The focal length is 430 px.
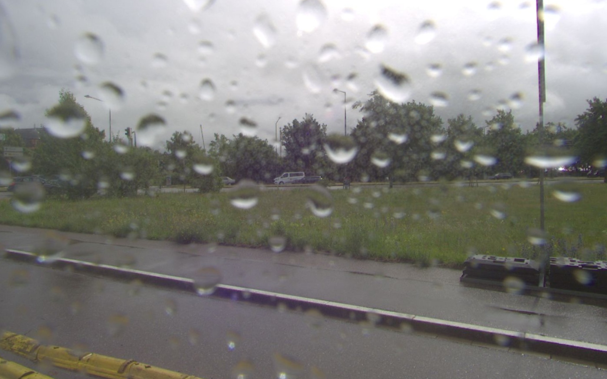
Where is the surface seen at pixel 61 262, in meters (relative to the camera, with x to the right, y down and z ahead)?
(-4.40, 1.28, 7.55)

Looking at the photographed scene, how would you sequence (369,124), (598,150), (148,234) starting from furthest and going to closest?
(598,150)
(369,124)
(148,234)

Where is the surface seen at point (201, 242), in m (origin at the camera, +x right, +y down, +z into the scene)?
(-2.15, 1.08, 8.91)

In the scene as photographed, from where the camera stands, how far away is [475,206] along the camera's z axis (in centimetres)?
1973

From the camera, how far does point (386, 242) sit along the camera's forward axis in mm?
7561

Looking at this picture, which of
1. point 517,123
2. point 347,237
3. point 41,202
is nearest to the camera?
point 347,237

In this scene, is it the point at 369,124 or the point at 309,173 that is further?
the point at 309,173

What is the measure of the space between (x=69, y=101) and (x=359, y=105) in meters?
29.6

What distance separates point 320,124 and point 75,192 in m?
47.3

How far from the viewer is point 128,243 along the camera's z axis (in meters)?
9.14

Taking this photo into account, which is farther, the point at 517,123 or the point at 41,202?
the point at 517,123

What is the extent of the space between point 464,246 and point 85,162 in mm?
20869

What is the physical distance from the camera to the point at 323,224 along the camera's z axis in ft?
36.5

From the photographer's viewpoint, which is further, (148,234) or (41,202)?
(41,202)

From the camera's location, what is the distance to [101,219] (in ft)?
37.2

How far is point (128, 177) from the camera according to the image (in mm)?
24711

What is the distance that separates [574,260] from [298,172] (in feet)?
195

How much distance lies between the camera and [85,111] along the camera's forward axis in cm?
2440

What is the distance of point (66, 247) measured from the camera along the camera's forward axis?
8595 mm

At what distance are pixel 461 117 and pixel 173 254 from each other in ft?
254

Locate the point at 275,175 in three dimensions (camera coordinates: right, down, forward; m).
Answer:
(-4.88, -2.36, 72.97)

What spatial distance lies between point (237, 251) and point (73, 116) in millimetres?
20207

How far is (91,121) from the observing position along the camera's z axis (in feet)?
79.3
